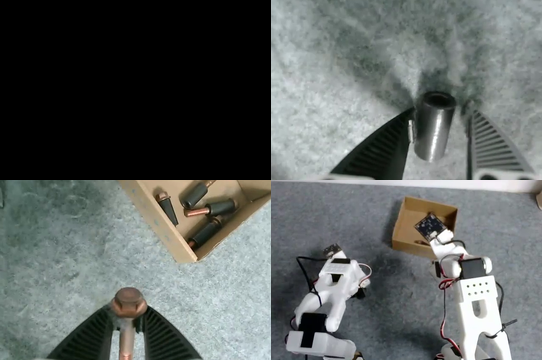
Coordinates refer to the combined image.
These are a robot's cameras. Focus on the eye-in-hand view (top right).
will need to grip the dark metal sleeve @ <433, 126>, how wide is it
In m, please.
0.020
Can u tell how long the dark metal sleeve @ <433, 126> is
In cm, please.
3.9
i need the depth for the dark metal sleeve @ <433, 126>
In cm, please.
10.9
